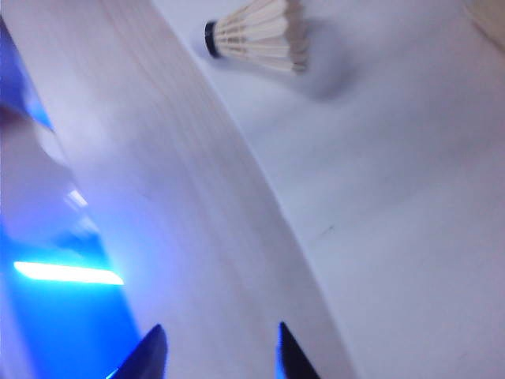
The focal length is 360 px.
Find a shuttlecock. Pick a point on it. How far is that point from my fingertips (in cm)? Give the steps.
Where the fingertips would meet: at (223, 328), depth ≈ 9.6 cm
Shuttlecock: at (263, 33), depth ≈ 25.6 cm
Ahead = object depth - fingertip depth = 25.6 - 9.6 = 16.0 cm
Right of the fingertips ≈ 1.4 cm
Down from the fingertips ≈ -14.7 cm
Straight-line distance = sqrt(ahead^2 + right^2 + down^2) = sqrt(16.0^2 + 1.4^2 + (-14.7)^2) = 21.8 cm
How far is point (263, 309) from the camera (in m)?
0.298
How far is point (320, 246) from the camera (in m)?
0.247
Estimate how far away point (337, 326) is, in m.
0.237
